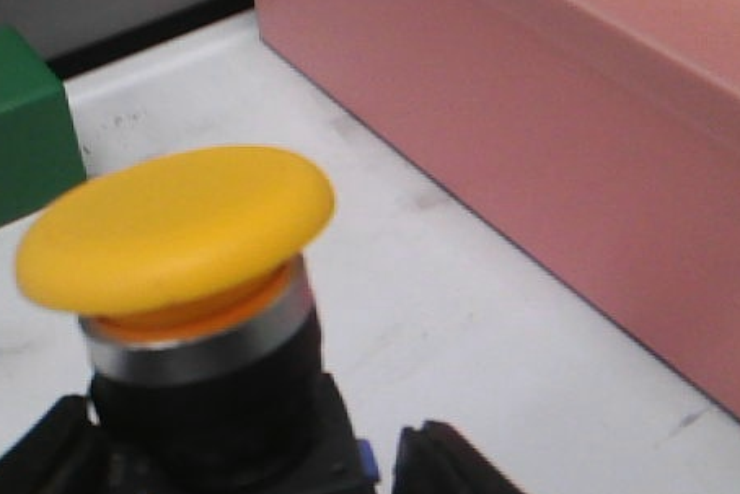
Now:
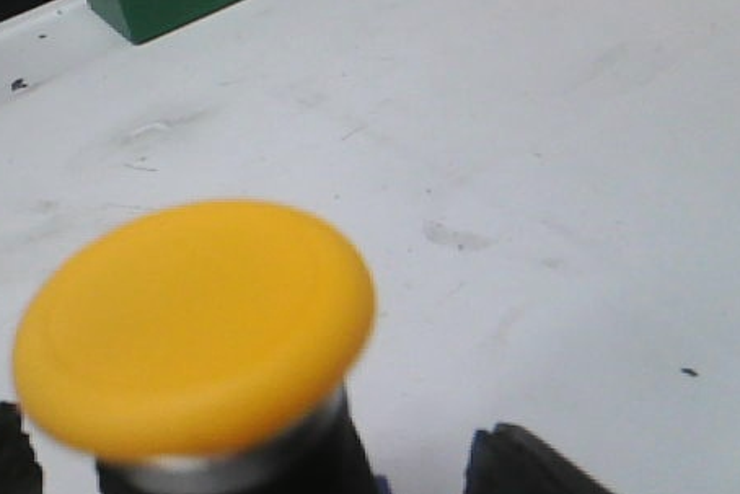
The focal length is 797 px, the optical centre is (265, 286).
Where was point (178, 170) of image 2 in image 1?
[1, 418]
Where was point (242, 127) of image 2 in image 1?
[65, 369]
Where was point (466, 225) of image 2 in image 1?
out of view
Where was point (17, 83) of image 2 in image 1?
out of view
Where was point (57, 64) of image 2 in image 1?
out of view
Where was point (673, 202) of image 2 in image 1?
out of view
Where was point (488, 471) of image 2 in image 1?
on the gripper
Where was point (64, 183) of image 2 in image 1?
out of view
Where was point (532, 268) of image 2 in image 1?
out of view
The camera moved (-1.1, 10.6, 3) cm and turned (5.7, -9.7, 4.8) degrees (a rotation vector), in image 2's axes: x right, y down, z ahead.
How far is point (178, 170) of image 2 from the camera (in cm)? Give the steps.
In image 1: (1, 418)
Lens distortion: small
Without the rotation = (1, 418) rotated by (-5.7, 9.7, -4.8) degrees = (155, 510)
Parallax in y = 510 - 170 = 340 px
Pixels from centre = 510 - 286 = 224 px
Depth = (focal length × move down - pixels from centre × move ahead) / parallax = (797 × 10.6 - 224 × 3) / 340 = (8448.2 - 672) / 340 = 7776.2 / 340 = 22.9 cm
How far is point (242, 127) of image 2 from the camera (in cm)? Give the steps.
In image 1: (65, 369)
Lens distortion: small
Without the rotation = (65, 369) rotated by (-5.7, 9.7, -4.8) degrees = (213, 458)
Parallax in y = 458 - 127 = 331 px
Pixels from centre = 458 - 286 = 172 px
Depth = (focal length × move down - pixels from centre × move ahead) / parallax = (797 × 10.6 - 172 × 3) / 331 = (8448.2 - 516) / 331 = 7932.2 / 331 = 24.0 cm
